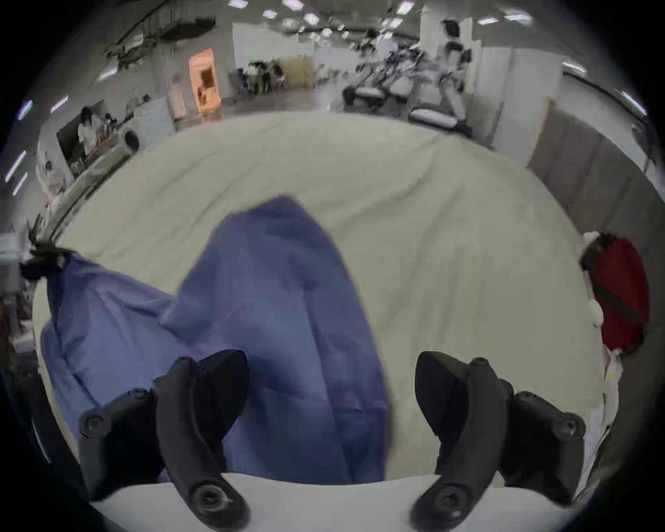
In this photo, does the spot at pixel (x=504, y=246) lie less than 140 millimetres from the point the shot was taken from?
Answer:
Nope
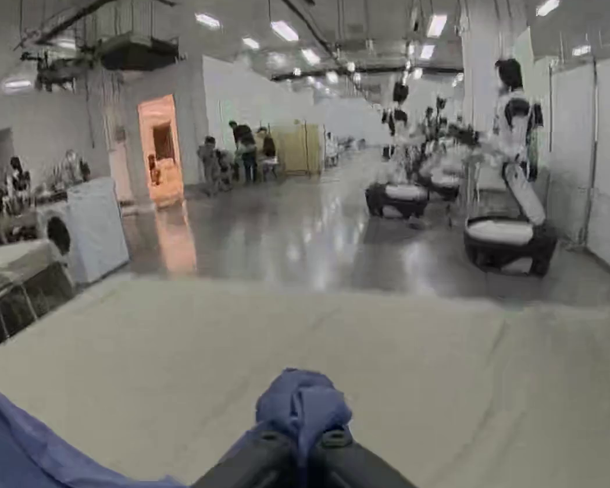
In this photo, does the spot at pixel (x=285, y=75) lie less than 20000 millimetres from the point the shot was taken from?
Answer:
Yep
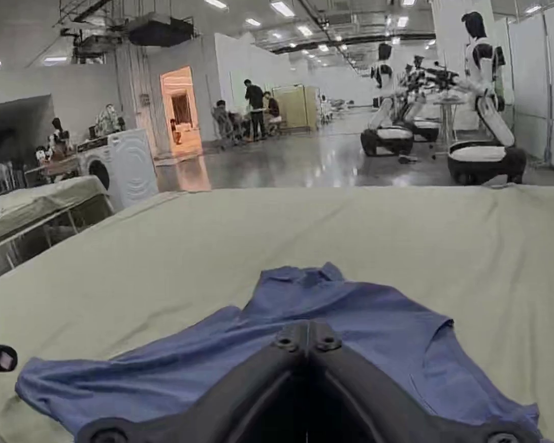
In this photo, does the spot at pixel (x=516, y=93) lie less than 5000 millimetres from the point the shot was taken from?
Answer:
Yep
